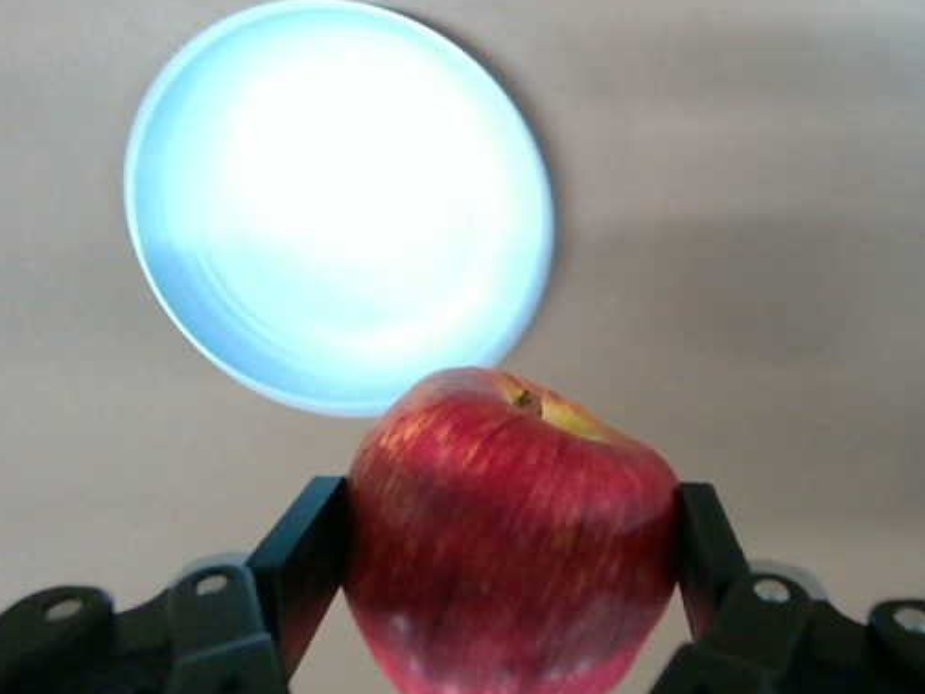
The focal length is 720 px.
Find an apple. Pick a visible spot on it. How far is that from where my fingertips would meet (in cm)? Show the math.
Where the fingertips would meet: at (511, 535), depth ≈ 16.4 cm
Apple: at (511, 536), depth ≈ 12.1 cm
Ahead = object depth - fingertip depth = 12.1 - 16.4 = -4.3 cm
Right of the fingertips ≈ 0.3 cm
Down from the fingertips ≈ -1.6 cm
Straight-line distance = √(ahead² + right² + down²) = √((-4.3)² + 0.3² + (-1.6)²) = 4.6 cm
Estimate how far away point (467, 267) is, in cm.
35.7
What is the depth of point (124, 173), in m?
0.353
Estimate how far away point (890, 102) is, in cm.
34.1
